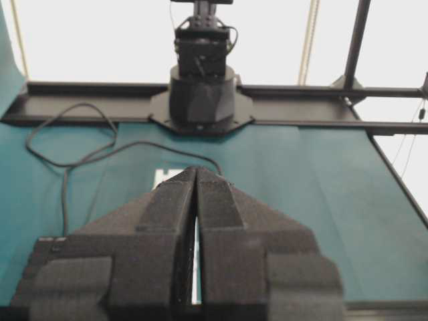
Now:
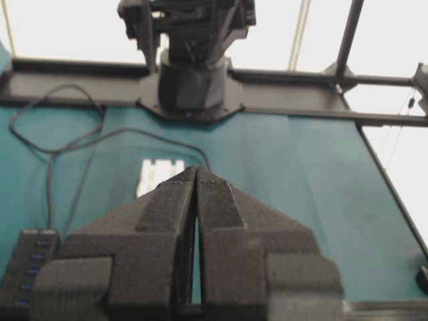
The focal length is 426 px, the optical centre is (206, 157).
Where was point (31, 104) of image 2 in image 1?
[45, 123]
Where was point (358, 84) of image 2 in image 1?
[367, 97]
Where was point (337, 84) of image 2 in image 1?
[346, 97]
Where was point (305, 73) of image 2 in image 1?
[315, 87]
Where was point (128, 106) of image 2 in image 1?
[140, 122]
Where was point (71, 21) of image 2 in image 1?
[84, 47]
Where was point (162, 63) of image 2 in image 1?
[173, 78]
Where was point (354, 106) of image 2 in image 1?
[364, 117]
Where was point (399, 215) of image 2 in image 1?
[415, 217]
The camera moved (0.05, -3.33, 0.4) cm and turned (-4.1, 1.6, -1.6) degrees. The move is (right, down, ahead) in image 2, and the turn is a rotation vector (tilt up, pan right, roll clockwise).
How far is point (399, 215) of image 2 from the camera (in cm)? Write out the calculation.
Match in image 1: (415, 217)
Lens distortion: small
Without the rotation = (415, 217) rotated by (4.1, -1.6, 1.6) degrees = (398, 191)
Disparity in y = 191 - 215 = -24 px
Pixels from centre = 191 - 157 = 34 px
Depth = (focal length * move down - pixels from centre * move ahead) / disparity = (426 * (-3.33) - 34 * 0.4) / (-24) = (-1418.58 - 13.6) / (-24) = -1432.18 / (-24) = 59.7 cm
